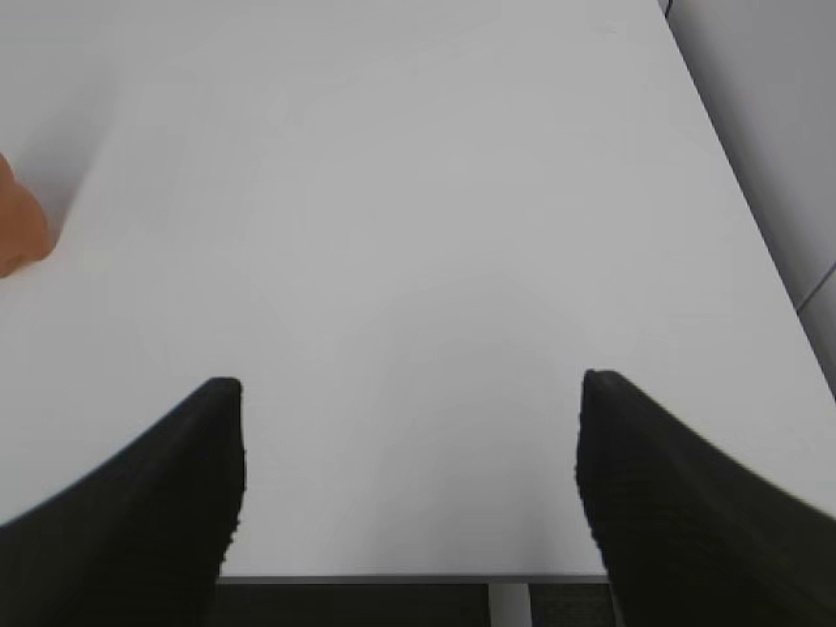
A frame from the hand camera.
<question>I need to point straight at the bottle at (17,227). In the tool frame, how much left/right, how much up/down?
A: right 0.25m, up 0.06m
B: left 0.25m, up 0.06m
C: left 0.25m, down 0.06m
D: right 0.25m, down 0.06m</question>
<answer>C: left 0.25m, down 0.06m</answer>
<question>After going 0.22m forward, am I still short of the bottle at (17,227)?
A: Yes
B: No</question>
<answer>A: Yes</answer>
